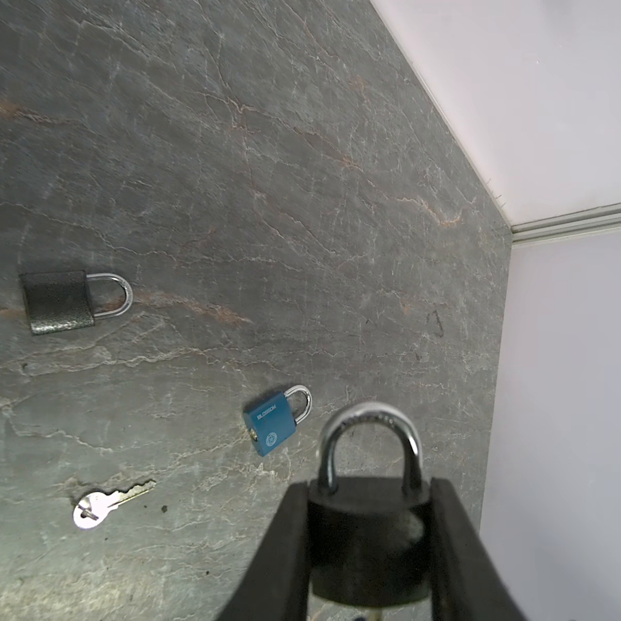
Tell me how wide the blue padlock located at (270, 421) is. I need it in centimeters. Digits only.
3.5
Say the depth of the key located at (98, 503). I need it in centimeters. Digits only.
21.1
The blue padlock located at (270, 421) and the dark padlock located at (367, 514): distance (centimeters)? Digits only.
22.4
Give an estimate of the distance between the grey padlock located at (57, 294) and the key located at (98, 503). I need it in centimeters. Digits only.
11.9
Which is the far one, the grey padlock located at (57, 294) or the blue padlock located at (270, 421)?
blue padlock
